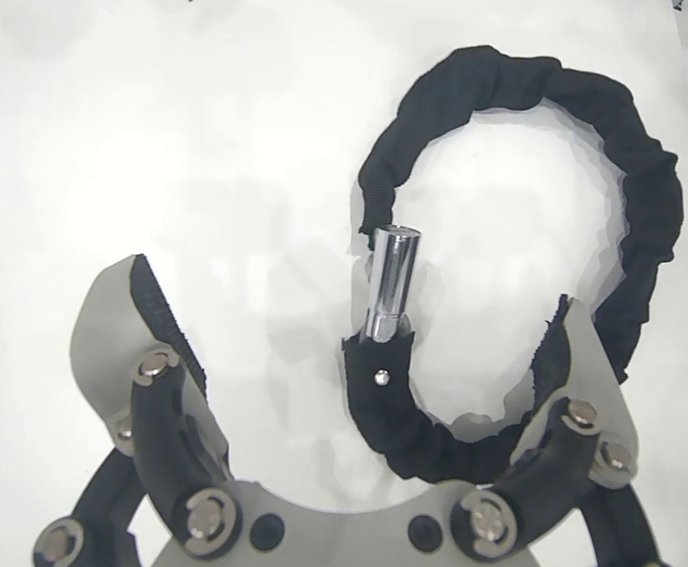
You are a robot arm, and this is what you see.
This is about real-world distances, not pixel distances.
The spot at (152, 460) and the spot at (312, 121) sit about 17.3 centimetres from each other.
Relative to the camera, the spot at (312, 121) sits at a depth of 19.4 centimetres.
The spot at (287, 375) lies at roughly 18.2 centimetres from the camera.
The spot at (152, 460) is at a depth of 7.1 centimetres.
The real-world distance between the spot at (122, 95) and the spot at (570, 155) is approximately 24.7 centimetres.
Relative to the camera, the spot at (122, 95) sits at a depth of 18.9 centimetres.
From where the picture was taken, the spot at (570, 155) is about 20.2 centimetres away.
